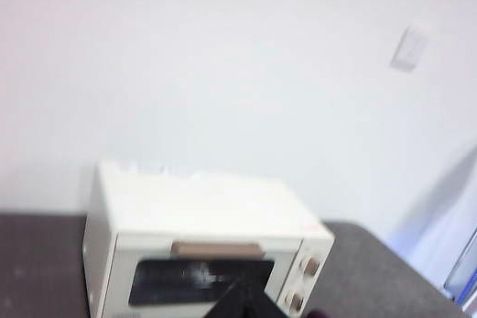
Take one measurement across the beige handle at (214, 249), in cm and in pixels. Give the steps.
True span ≈ 13.6 cm
Endpoints: (171, 249), (263, 251)
Apparent span = √((263 − 171)² + (251 − 249)²) = 92 px
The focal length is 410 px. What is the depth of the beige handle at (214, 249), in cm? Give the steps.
Depth = focal length × true span ÷ apparent span = 410 × 13.6 ÷ 92 = 60.6 cm
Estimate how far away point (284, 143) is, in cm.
103.9
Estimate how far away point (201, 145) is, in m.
0.942
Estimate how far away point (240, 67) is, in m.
0.885
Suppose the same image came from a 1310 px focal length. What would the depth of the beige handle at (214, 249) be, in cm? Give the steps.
Depth = focal length × true span ÷ apparent span = 1310 × 13.6 ÷ 92 = 193.7 cm
